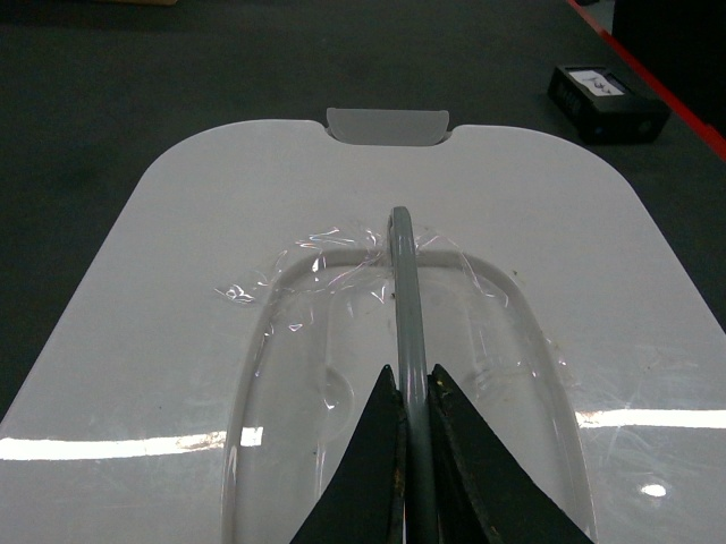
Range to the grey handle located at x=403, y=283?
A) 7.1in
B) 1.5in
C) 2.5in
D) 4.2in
D) 4.2in

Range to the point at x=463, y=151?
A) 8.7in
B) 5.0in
A) 8.7in

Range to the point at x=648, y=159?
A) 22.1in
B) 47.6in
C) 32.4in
A) 22.1in

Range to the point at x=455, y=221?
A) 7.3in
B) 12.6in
A) 7.3in

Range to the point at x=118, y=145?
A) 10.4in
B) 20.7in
B) 20.7in

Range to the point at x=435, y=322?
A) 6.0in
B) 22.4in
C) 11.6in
A) 6.0in

